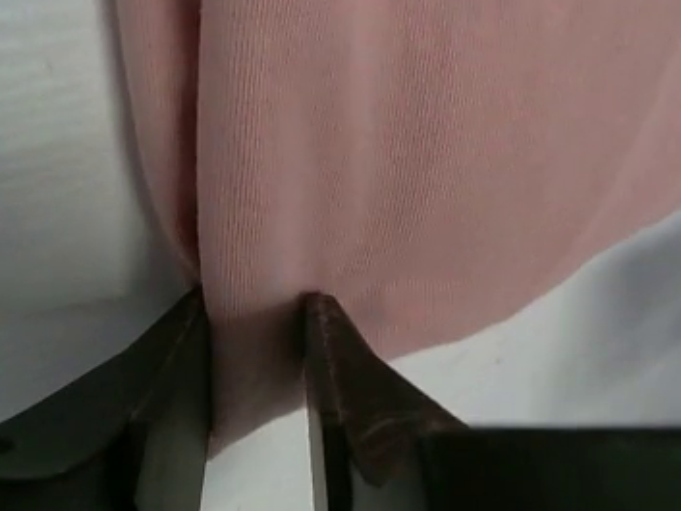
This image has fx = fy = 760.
The range from the camera to the spot at (612, 369) is 0.311 metres.
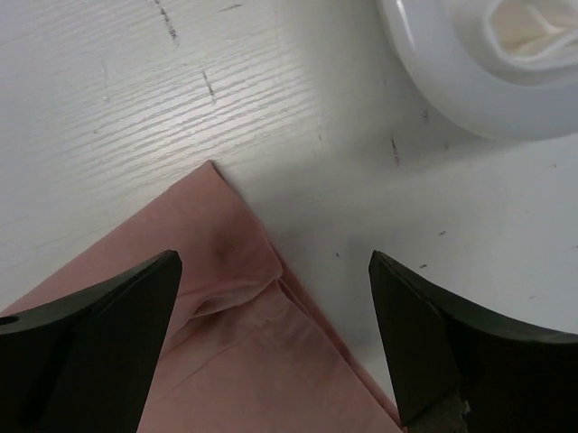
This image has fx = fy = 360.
The range from the camera to the spot at (165, 98) is 0.179 metres.
